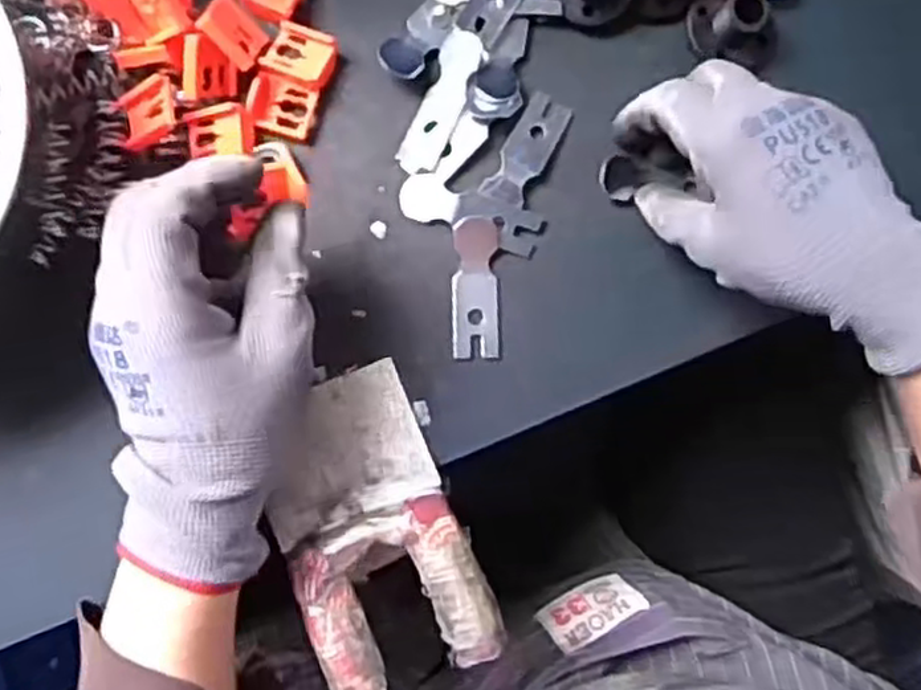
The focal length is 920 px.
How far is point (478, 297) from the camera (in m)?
0.416
